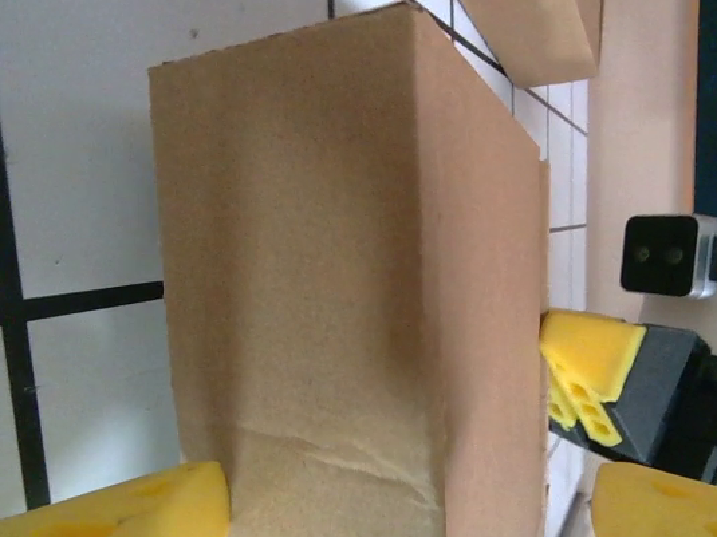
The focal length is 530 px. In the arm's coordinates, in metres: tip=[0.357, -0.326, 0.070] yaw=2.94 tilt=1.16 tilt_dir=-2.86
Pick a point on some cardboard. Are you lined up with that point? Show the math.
Cardboard: pixel (335, 305)
Going straight down, the gripper lands at: (407, 487)
Error right in the image ≈ -0.014 m
Error up in the image ≈ 0.033 m
Image right, in the arm's axes = (cos(yaw), sin(yaw)) = (cos(2.94), sin(2.94)) = (-0.980, 0.200)
Image up, in the arm's axes = (-sin(yaw), cos(yaw)) = (-0.200, -0.980)
Move = error right × image right + error up × image up = -0.014 × (-0.980, 0.200) + 0.033 × (-0.200, -0.980) = (0.007, -0.035) m
Goal = tip + move = (0.357, -0.326) + (0.007, -0.035) = (0.364, -0.361) m
Length of the move = √(0.007² + (-0.035)²) = 0.036 m
Lined up (within 0.02 m)? 0.036 ≥ 0.02, so no
